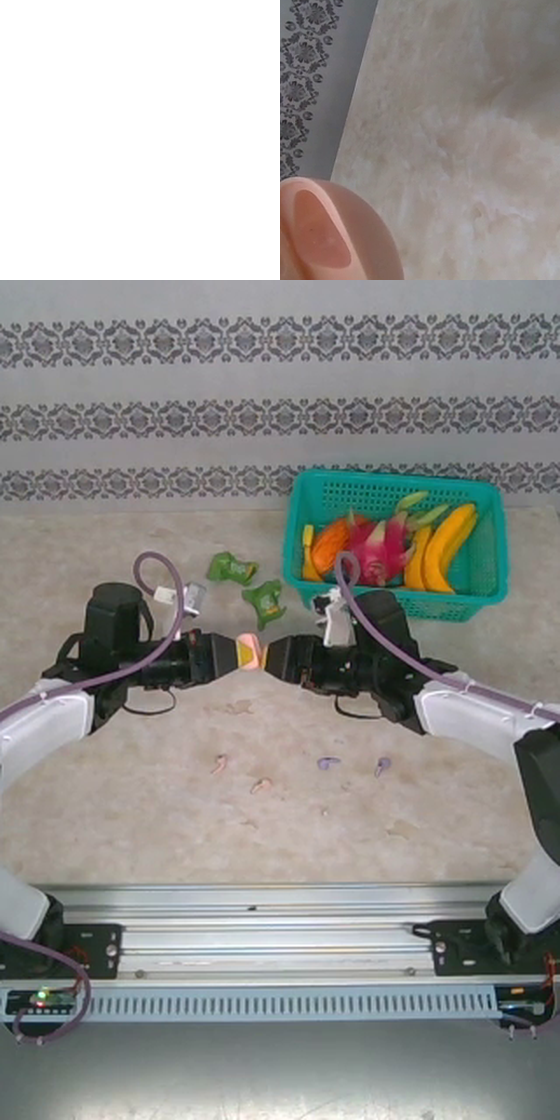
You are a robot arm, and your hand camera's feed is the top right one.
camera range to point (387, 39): 579 millimeters.
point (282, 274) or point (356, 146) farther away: Point (356, 146).
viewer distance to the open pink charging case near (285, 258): 98 millimeters.
